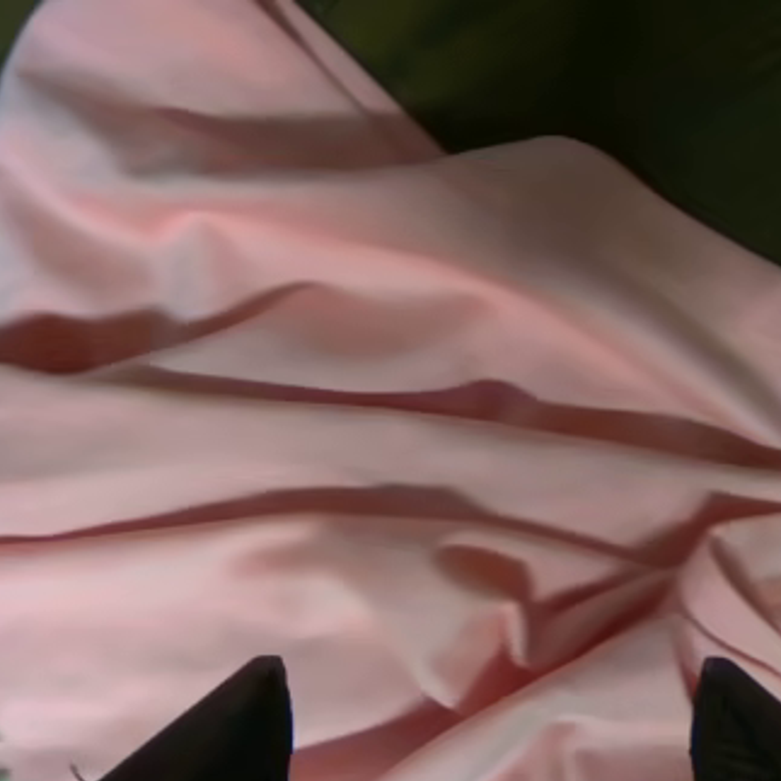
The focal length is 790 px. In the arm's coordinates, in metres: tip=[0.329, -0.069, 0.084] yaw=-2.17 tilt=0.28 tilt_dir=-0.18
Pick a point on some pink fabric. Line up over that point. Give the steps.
Pink fabric: pixel (388, 414)
Going straight down, the gripper lands at: (538, 514)
Offset right in the image ≈ -0.036 m
Offset up in the image ≈ 0.023 m
Image right, in the arm's axes = (cos(yaw), sin(yaw)) = (cos(-2.17), sin(-2.17)) = (-0.564, -0.826)
Image up, in the arm's axes = (-sin(yaw), cos(yaw)) = (0.826, -0.564)
Move = offset right × image right + offset up × image up = -0.036 × (-0.564, -0.826) + 0.023 × (0.826, -0.564) = (0.039, 0.017) m
Goal = tip + move = (0.329, -0.069) + (0.039, 0.017) = (0.368, -0.052) m
Length of the move = √(0.039² + 0.017²) = 0.043 m
Lined up to begin with (within 0.02 m)? 0.043 ≥ 0.02, so no
